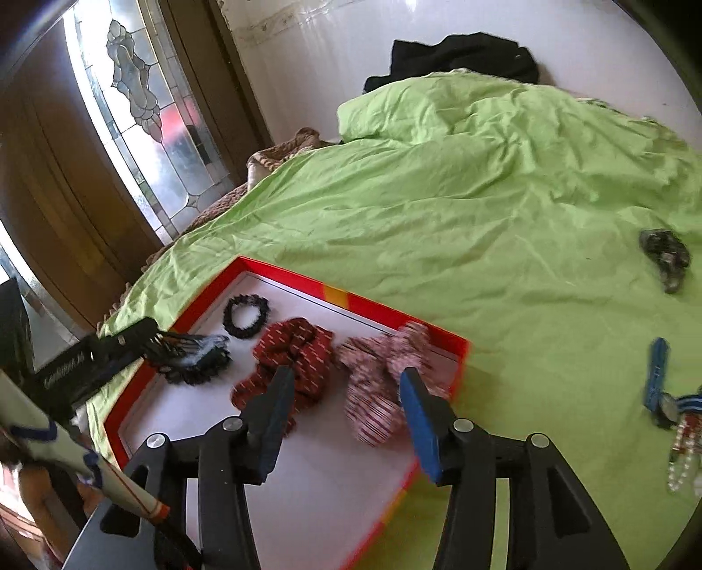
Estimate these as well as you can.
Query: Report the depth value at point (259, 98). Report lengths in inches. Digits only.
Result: 31.8
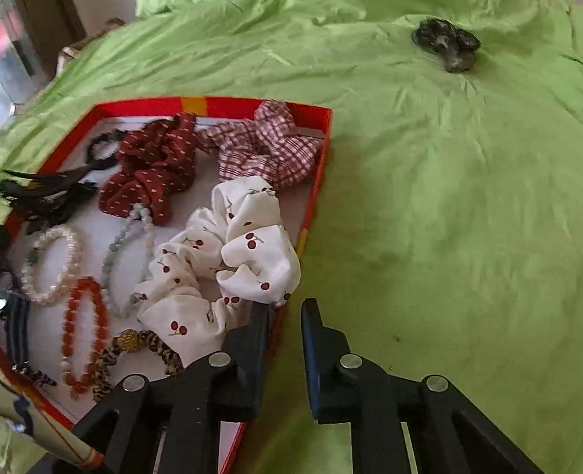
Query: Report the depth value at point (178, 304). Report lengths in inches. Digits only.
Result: 4.3
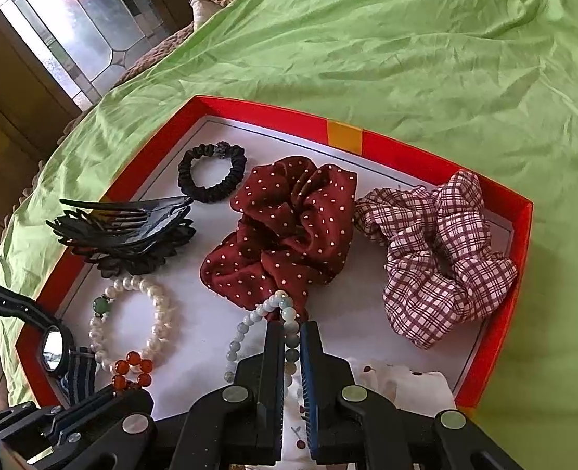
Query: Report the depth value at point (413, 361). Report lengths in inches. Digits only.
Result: 5.4
